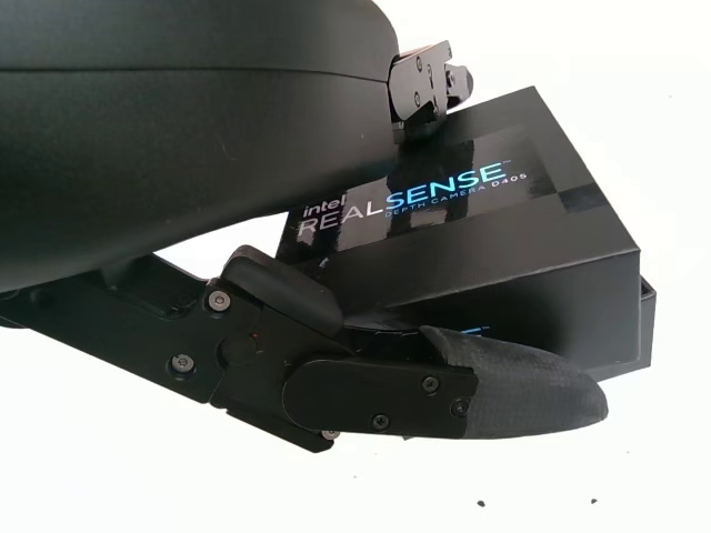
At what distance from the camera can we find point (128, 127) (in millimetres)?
49
